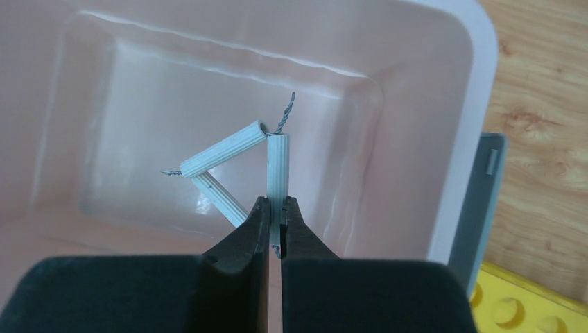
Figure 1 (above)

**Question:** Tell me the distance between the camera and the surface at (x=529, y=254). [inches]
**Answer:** Somewhere near 11.4 inches.

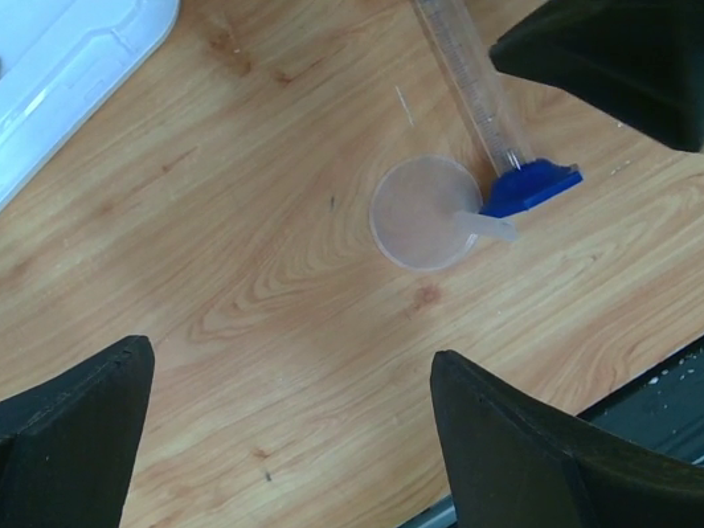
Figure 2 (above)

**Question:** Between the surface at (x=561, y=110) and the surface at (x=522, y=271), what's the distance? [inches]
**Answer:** roughly 3.6 inches

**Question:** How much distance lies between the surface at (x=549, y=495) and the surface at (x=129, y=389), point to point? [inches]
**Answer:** ~3.5 inches

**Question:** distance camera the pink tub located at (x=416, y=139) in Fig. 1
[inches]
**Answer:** Roughly 6.7 inches from the viewpoint.

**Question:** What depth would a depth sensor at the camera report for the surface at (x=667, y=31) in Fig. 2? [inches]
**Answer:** Roughly 6.7 inches.

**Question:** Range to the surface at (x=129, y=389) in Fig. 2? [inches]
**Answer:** It's about 4.9 inches away.

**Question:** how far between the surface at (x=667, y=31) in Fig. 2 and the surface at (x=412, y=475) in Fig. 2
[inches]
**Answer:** roughly 10.4 inches

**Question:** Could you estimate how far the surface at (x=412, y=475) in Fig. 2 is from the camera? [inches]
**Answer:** Roughly 13.5 inches from the viewpoint.

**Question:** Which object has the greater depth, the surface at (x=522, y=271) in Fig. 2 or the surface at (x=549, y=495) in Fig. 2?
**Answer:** The surface at (x=522, y=271) in Fig. 2 sits farther back.

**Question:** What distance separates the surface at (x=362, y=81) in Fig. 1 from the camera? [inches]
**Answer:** Estimated at 9.5 inches.

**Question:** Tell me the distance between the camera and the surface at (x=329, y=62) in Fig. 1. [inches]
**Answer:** 8.9 inches, roughly.

